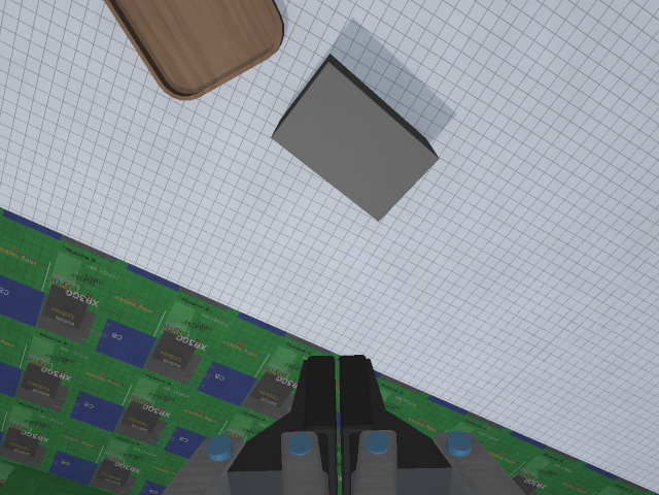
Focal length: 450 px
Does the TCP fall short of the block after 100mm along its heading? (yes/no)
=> Yes.
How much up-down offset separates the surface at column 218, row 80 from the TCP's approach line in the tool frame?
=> 42mm up.
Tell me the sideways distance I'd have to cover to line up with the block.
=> 14mm to the right.
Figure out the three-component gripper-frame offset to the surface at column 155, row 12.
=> 117mm to the left, 85mm up and 254mm forward.
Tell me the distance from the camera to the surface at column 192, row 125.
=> ~338mm.
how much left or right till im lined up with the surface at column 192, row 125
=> 104mm to the left.
